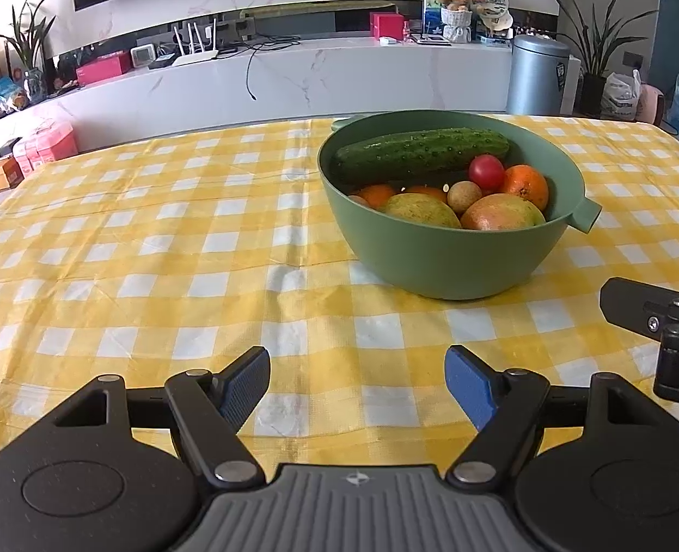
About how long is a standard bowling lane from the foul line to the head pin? About 18 metres (60 feet)
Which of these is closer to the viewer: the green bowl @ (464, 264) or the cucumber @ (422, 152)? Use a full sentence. Depth-wise, of the green bowl @ (464, 264) and the cucumber @ (422, 152), the nearer is the green bowl.
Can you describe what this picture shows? A black gripper faces a table with a yellow and white checked cloth, where a green bowl holds a cucumber and an assortment of round fruit and vegetables, with a cluttered white counter behind.
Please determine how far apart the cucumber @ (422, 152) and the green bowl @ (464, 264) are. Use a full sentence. The distance separating the cucumber @ (422, 152) and the green bowl @ (464, 264) is roughly 115 mm.
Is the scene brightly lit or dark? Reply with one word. Bright
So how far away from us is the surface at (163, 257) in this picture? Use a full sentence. The surface at (163, 257) sits 333 mm from the camera.
